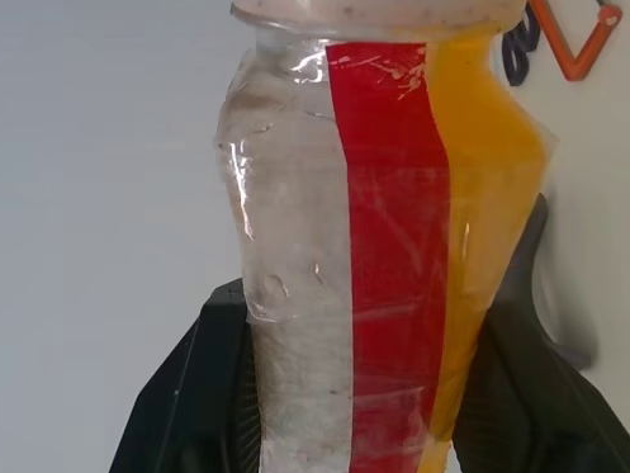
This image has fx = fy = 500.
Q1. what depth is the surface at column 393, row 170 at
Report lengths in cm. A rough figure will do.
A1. 6 cm

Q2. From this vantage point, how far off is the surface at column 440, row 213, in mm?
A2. 63 mm

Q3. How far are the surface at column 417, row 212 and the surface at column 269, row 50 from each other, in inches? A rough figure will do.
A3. 1 in

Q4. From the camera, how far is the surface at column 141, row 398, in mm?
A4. 64 mm

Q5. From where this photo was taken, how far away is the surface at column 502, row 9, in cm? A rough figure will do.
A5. 7 cm

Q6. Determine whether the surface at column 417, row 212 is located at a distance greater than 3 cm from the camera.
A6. yes

